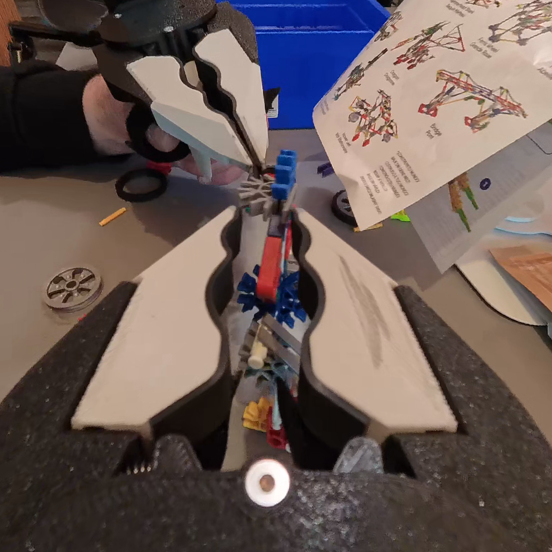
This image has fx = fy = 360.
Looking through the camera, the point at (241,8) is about 458 millimeters away.
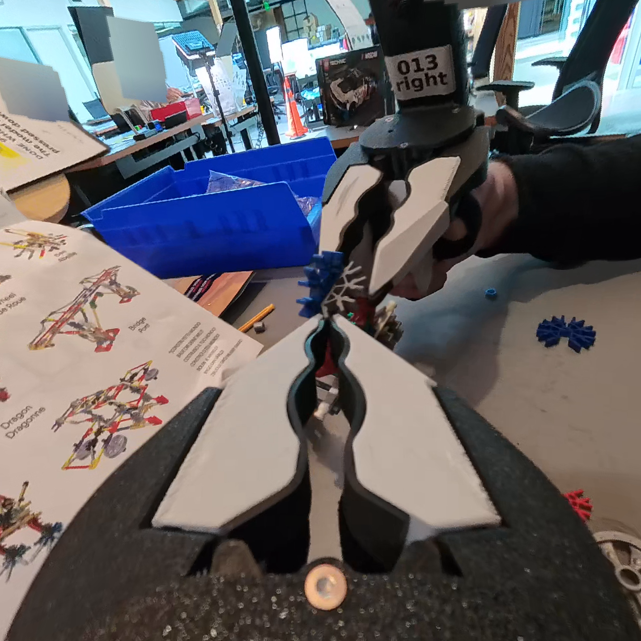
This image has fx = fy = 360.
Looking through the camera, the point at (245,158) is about 597 millimeters away.
